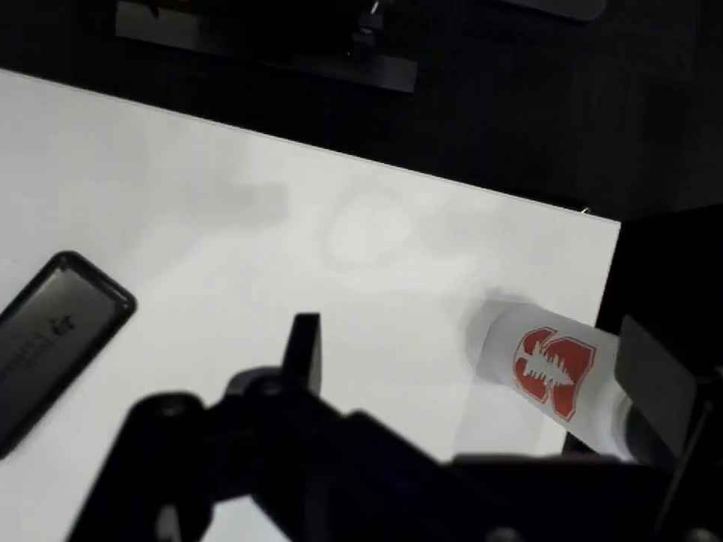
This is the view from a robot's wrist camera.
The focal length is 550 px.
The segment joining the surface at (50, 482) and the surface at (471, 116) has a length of 111cm.
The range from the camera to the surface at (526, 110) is 133cm.
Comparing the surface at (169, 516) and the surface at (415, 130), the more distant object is the surface at (415, 130).
